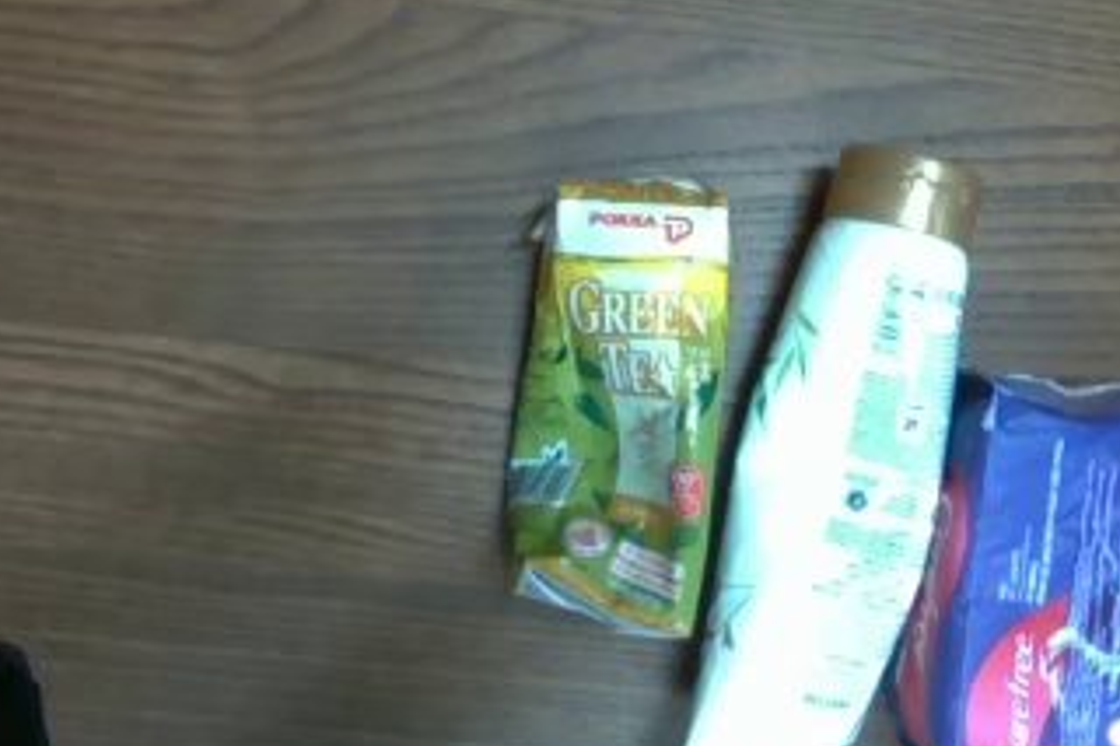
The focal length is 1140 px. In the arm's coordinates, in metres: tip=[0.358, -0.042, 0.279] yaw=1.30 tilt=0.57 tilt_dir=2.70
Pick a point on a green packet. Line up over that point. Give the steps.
Green packet: pixel (621, 408)
Where the gripper would land: (523, 504)
Gap right in the picture ≈ 0.028 m
Gap up in the picture ≈ 0.030 m
Picture right, in the arm's axes = (cos(yaw), sin(yaw)) = (cos(1.30), sin(1.30)) = (0.267, 0.964)
Picture up, in the arm's axes = (-sin(yaw), cos(yaw)) = (-0.964, 0.267)
Move = gap right × picture right + gap up × picture up = 0.028 × (0.267, 0.964) + 0.030 × (-0.964, 0.267) = (-0.021, 0.035) m
Target = tip + move = (0.358, -0.042) + (-0.021, 0.035) = (0.337, -0.007) m
Distance to move = √((-0.021)² + 0.035²) = 0.041 m
Lined up already (within 0.02 m)? 0.041 ≥ 0.02, so no
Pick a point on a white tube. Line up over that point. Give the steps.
White tube: pixel (838, 467)
Where the gripper would land: (523, 504)
Gap right in the picture ≈ 0.097 m
Gap up in the picture ≈ 0.011 m
Picture right, in the arm's axes = (cos(yaw), sin(yaw)) = (cos(1.30), sin(1.30)) = (0.267, 0.964)
Picture up, in the arm's axes = (-sin(yaw), cos(yaw)) = (-0.964, 0.267)
Move = gap right × picture right + gap up × picture up = 0.097 × (0.267, 0.964) + 0.011 × (-0.964, 0.267) = (0.015, 0.096) m
Target = tip + move = (0.358, -0.042) + (0.015, 0.096) = (0.373, 0.054) m
Distance to move = √(0.015² + 0.096²) = 0.097 m
Lined up already (within 0.02 m)? 0.097 ≥ 0.02, so no
